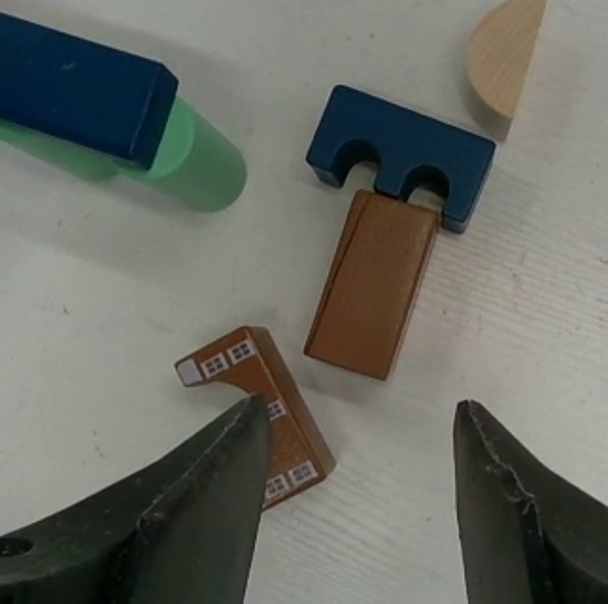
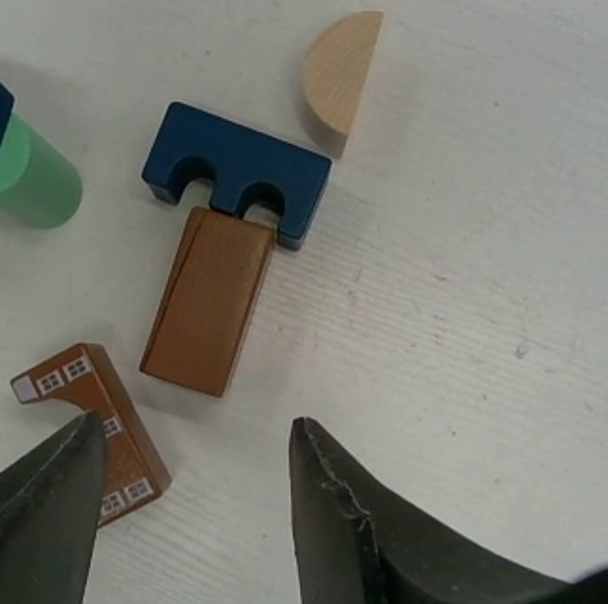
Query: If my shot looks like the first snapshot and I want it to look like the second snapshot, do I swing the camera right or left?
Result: right
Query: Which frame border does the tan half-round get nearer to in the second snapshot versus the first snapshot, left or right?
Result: left
